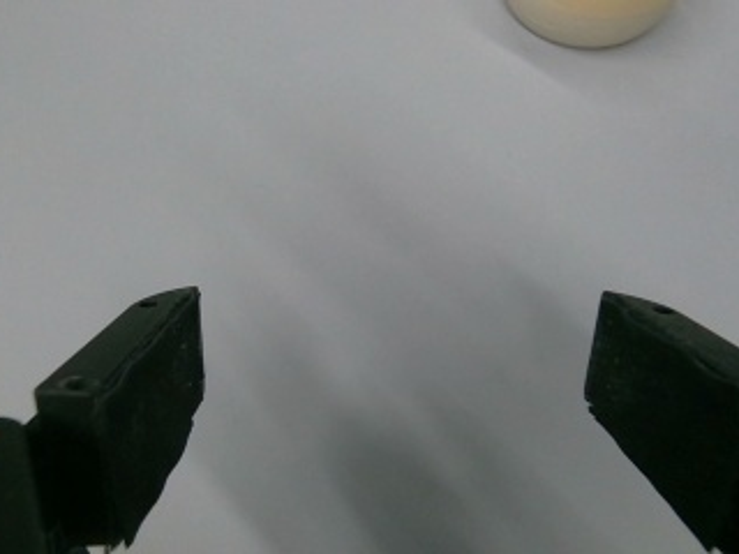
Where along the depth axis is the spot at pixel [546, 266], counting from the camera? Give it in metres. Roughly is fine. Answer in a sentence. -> The estimated depth of the spot at pixel [546, 266] from the camera is 0.15 m.
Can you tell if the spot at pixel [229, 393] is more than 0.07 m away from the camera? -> yes
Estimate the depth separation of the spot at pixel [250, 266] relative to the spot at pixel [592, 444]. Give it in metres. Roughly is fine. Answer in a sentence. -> The front-to-back separation from the spot at pixel [592, 444] back to the spot at pixel [250, 266] is 0.02 m.
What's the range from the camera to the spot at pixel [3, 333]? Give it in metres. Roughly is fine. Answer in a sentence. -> Relative to the camera, the spot at pixel [3, 333] sits at a depth of 0.15 m.
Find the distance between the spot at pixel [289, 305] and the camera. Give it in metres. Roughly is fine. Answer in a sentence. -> The spot at pixel [289, 305] has a depth from the camera of 0.15 m.
